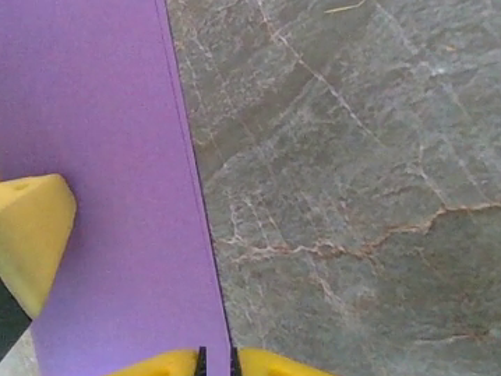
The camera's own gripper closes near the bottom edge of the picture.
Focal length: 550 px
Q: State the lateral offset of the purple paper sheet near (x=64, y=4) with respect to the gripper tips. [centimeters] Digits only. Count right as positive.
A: -4.7
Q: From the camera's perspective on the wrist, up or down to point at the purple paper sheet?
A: up
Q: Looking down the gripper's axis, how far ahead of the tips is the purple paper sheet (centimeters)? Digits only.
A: 10.1
